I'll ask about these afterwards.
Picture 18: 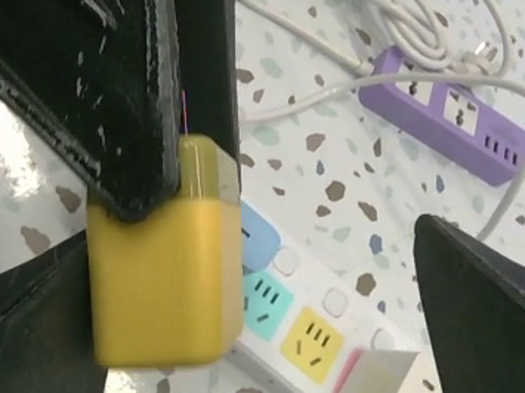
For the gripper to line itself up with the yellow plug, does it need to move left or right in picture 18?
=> left
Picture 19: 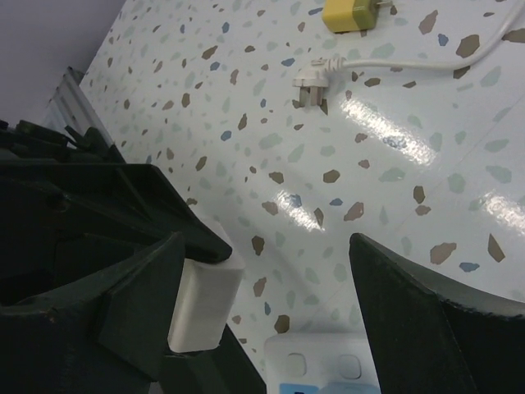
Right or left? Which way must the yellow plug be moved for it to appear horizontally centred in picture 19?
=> left
